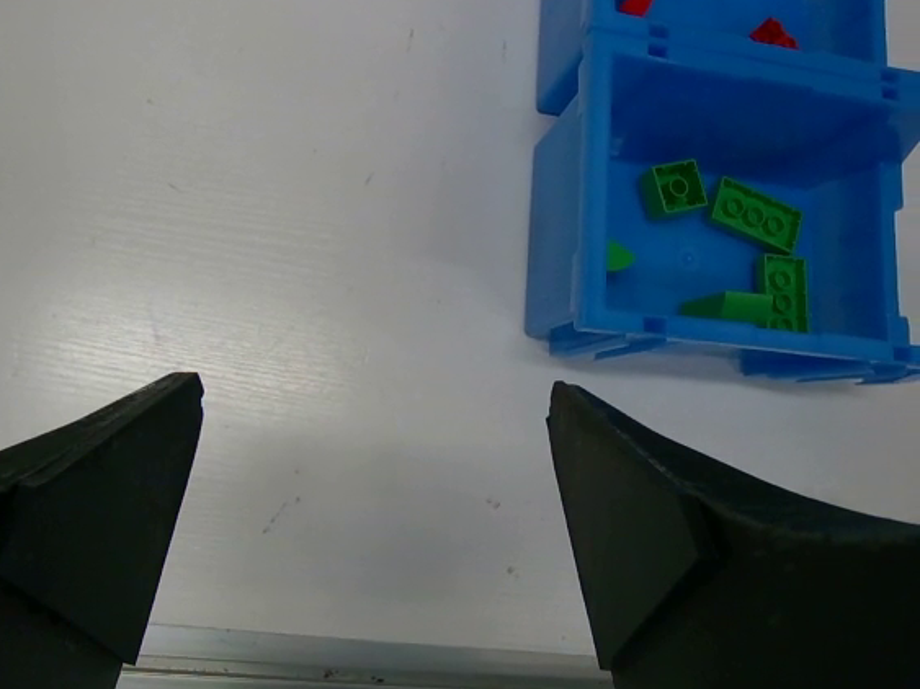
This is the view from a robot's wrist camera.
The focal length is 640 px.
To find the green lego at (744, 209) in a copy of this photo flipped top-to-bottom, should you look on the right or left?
right

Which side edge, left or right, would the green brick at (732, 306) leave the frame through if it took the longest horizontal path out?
left

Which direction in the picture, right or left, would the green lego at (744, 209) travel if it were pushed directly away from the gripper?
right

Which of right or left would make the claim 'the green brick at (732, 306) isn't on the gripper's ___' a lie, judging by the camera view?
right

